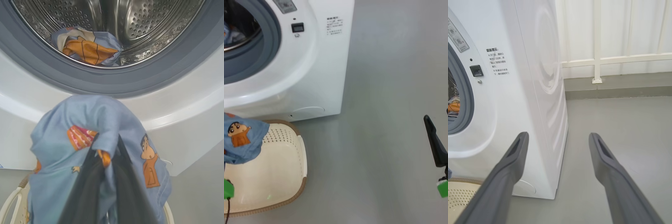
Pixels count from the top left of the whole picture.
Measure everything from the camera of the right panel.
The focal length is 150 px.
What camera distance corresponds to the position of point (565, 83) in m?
1.02

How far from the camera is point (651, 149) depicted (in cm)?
58.5

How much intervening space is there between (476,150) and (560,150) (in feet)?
0.89

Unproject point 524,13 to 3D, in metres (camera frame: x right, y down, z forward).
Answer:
(-0.060, -0.167, 0.253)

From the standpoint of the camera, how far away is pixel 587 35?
0.86m

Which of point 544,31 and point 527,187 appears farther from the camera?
point 527,187

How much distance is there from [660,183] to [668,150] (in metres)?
0.15

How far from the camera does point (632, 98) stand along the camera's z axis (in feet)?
2.93

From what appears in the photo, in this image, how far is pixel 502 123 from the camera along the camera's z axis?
305 mm

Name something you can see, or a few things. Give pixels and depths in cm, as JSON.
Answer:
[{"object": "white rail", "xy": [650, 56], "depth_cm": 87.2}]

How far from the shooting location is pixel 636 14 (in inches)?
31.19

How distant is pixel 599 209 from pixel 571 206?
81 mm

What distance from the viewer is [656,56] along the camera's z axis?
868 millimetres

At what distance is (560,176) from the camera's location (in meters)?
0.54

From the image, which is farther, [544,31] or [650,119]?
[650,119]

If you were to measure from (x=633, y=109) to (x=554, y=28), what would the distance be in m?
0.58

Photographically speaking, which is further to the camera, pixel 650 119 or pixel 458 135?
pixel 650 119

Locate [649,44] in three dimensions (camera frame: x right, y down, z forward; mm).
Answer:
(507, -380, 865)
